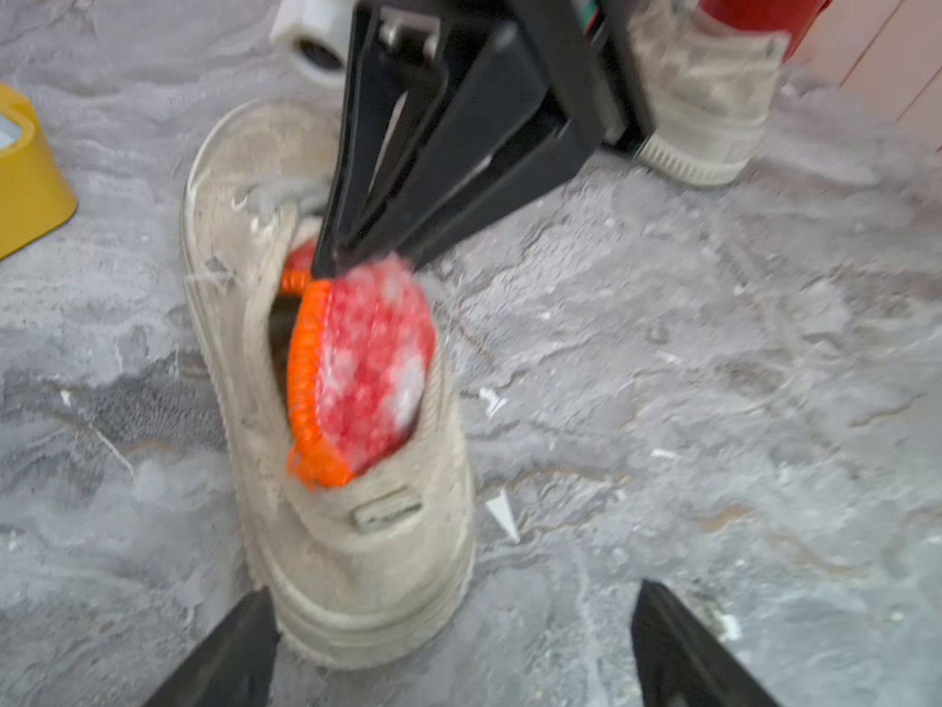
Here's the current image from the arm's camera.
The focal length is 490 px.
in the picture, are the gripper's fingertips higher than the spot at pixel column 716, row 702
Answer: Yes.
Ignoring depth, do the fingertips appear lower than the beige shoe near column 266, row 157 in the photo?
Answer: Yes.
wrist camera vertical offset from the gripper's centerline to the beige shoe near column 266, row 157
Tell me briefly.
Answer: Should be 51 millimeters up.
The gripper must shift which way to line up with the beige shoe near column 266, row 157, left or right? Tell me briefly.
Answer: Left!
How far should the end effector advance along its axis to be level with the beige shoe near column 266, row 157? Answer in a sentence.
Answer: I'd say 184 millimeters.
